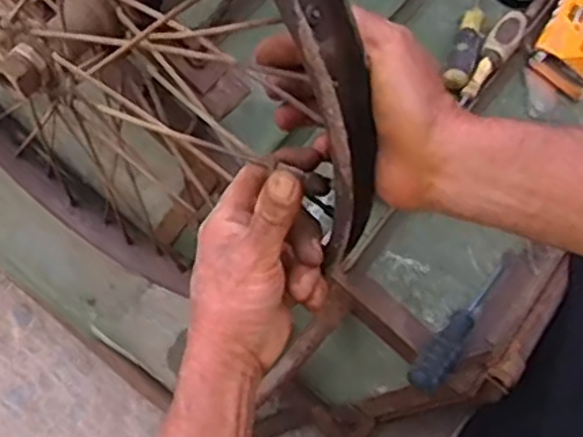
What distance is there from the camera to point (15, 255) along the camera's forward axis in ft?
2.763

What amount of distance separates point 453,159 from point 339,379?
1.573 ft

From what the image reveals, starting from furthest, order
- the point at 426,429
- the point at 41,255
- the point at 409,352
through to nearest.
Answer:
the point at 426,429 → the point at 41,255 → the point at 409,352

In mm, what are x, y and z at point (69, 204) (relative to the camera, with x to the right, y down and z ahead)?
(-228, -15, 778)

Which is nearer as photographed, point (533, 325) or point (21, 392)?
point (533, 325)

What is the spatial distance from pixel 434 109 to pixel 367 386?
1.565 ft

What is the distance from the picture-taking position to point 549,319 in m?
0.736

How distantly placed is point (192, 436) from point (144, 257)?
0.340m

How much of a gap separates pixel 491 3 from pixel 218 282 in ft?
1.968

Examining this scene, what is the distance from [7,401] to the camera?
897 millimetres

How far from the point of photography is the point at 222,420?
0.447m

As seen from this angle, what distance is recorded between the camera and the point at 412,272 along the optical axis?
2.457 feet

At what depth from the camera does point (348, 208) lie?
466 mm

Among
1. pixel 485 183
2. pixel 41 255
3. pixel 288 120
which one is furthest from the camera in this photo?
pixel 41 255

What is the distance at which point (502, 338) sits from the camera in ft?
2.448

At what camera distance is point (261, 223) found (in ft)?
1.525

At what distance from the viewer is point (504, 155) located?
420mm

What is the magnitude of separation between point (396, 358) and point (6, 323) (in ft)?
1.639

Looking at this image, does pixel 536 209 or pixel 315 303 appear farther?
pixel 315 303

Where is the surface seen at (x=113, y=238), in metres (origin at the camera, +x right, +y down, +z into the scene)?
(-0.179, 0.020, 0.762)

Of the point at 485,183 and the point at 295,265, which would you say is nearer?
the point at 485,183

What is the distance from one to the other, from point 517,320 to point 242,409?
38.0 centimetres

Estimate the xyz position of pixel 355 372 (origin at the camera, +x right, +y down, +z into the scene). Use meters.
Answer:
(0.068, 0.166, 0.823)
